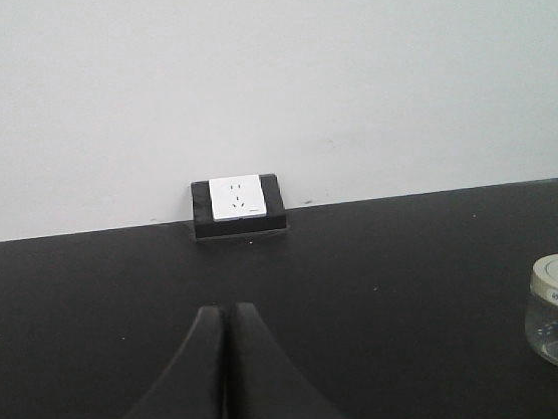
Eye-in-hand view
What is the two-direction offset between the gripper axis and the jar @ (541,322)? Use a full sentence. In gripper coordinates, pointing the fingers straight at the jar @ (541,322) calls for a shift of 0.268 m to the right and 0.167 m down.
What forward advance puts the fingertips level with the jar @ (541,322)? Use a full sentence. Counting only the direction the gripper points, the jar @ (541,322) is ahead of the jaw tips by 0.253 m.
